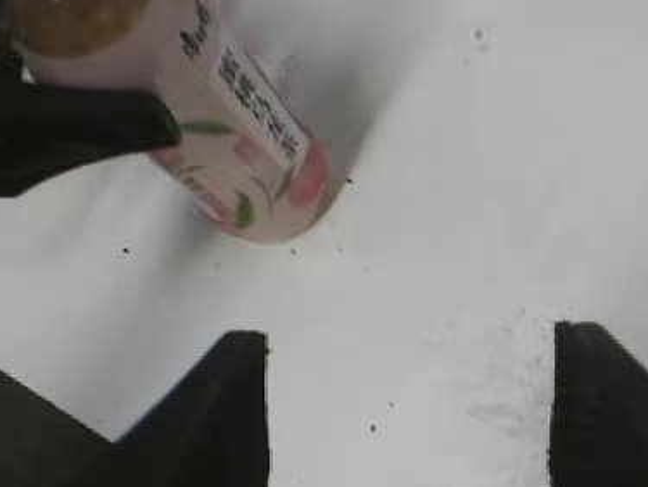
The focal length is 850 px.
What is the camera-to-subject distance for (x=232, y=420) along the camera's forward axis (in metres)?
0.103

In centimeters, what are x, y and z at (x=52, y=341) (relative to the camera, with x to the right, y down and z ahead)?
(-13.4, 4.9, 44.7)

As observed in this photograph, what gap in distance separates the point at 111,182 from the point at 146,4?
19.9cm

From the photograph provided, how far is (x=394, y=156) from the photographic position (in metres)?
0.420

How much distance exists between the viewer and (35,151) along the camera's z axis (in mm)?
305

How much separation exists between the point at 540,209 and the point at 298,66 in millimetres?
153

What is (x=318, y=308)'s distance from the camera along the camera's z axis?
1.341ft

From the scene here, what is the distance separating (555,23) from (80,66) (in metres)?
0.241

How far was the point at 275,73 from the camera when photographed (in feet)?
1.493

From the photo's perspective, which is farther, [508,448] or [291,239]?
[291,239]

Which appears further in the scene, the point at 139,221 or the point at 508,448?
the point at 139,221

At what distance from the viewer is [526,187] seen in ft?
1.294

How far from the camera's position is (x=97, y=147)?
0.303 metres

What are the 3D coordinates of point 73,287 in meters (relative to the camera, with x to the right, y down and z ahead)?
(-0.127, 0.022, 0.453)

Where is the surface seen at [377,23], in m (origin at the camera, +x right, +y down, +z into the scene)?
(0.028, -0.117, 0.446)

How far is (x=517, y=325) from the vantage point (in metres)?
0.377

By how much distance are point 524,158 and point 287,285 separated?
0.428 ft

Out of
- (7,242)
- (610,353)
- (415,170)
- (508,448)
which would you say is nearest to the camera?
(610,353)

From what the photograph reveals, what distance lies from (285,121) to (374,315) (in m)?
0.099

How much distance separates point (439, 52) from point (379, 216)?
0.304ft

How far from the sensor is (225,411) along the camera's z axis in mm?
100

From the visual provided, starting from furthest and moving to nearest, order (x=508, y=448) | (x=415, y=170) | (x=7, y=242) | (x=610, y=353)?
1. (x=7, y=242)
2. (x=415, y=170)
3. (x=508, y=448)
4. (x=610, y=353)

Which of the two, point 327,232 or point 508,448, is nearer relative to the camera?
point 508,448
